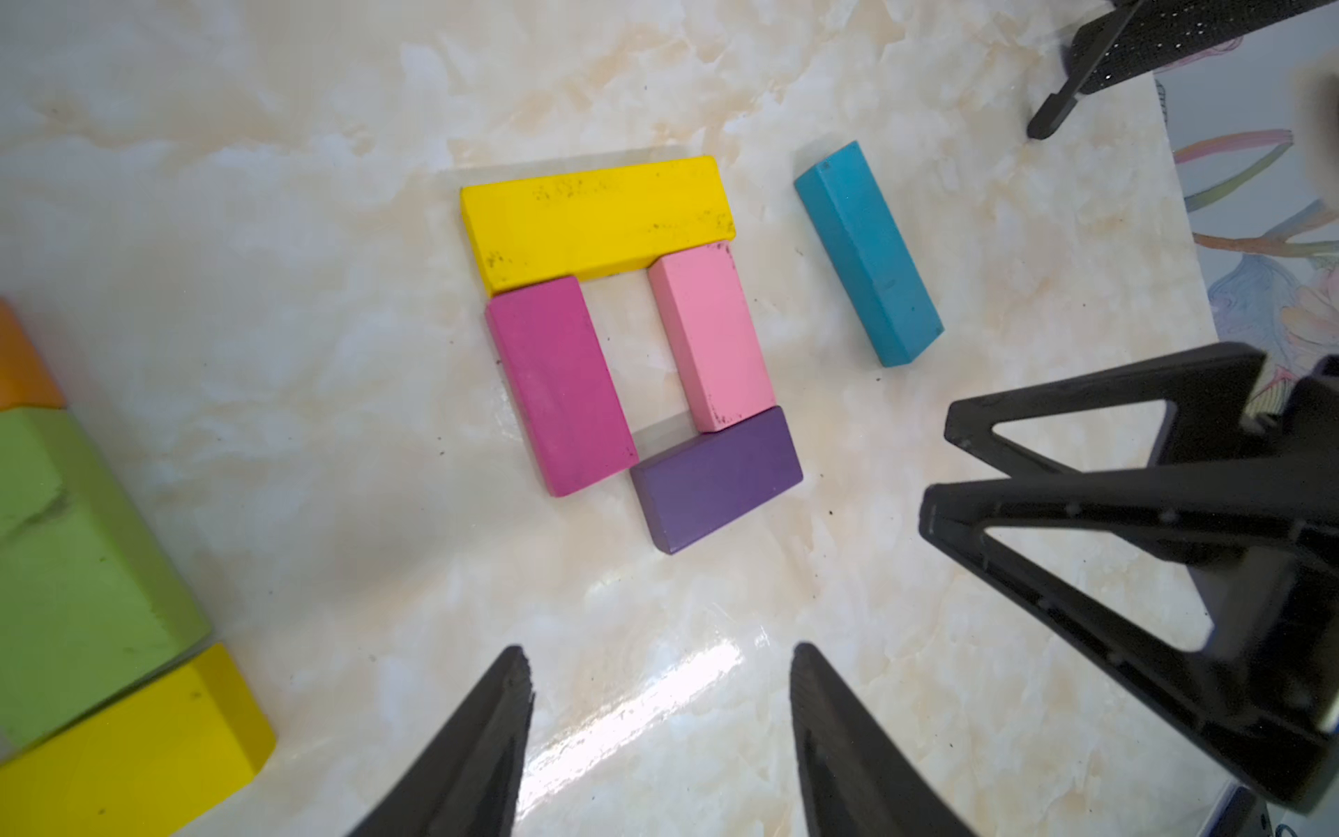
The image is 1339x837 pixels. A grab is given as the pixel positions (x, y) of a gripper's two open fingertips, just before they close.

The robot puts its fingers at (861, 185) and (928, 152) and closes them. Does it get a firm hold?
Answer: No

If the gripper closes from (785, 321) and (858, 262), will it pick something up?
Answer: No

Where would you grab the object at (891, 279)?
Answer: [[814, 290], [911, 244]]

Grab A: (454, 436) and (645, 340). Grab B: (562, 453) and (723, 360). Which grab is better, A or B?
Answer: A

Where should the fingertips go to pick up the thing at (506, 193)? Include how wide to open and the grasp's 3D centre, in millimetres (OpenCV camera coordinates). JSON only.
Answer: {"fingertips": [[647, 361], [759, 325]], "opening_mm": 51, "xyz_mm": [16, -23, 176]}

